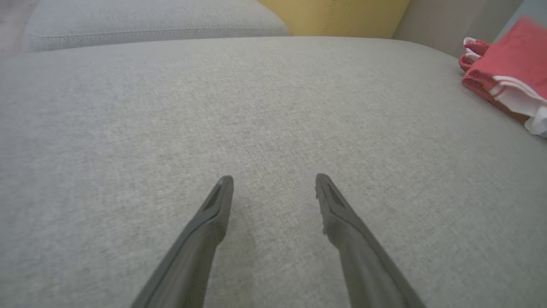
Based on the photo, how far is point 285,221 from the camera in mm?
112

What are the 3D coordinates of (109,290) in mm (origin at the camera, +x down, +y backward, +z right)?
(51, -80, -66)

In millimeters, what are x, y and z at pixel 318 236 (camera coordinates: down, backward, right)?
(39, -111, 24)

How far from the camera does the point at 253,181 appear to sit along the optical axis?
12.5cm

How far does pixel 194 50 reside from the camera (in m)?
0.236

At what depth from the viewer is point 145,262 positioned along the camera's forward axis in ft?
0.291

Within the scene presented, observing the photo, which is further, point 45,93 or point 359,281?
point 45,93

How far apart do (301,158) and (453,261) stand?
110mm

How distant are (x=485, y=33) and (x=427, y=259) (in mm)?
724

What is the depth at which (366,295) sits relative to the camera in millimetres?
61

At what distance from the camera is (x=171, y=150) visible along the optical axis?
0.129 m

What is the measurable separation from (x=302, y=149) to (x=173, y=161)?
85 millimetres

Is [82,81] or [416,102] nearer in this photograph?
[82,81]

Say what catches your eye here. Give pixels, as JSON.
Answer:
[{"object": "red garment", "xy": [508, 72]}]

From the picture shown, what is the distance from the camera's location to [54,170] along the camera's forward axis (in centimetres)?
10.8

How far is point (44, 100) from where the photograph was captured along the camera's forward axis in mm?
144

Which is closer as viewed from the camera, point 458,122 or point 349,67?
point 458,122

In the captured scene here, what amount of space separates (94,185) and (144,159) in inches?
1.07
